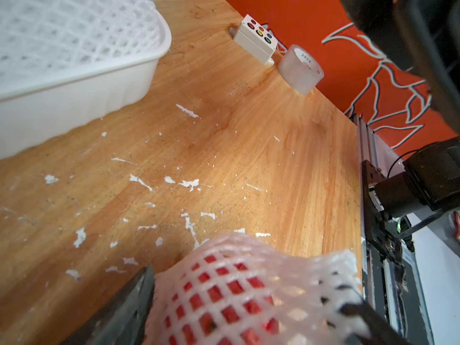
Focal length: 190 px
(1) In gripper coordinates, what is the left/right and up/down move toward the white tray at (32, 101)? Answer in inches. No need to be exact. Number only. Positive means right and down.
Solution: [-4, -3]
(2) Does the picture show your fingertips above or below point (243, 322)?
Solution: above
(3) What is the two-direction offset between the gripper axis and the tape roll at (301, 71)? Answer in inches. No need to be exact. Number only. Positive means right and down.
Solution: [5, -3]
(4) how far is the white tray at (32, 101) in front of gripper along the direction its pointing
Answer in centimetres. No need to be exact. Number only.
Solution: 5
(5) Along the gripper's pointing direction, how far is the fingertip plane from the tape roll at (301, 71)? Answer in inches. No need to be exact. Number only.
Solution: 15
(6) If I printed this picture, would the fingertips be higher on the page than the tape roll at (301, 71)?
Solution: no
